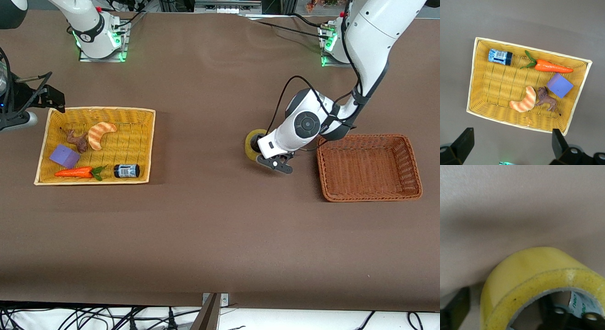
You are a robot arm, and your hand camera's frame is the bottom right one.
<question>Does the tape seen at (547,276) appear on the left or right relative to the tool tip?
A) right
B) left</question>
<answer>A</answer>
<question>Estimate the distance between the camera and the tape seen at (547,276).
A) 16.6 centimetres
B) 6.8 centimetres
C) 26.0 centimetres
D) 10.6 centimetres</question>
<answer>D</answer>
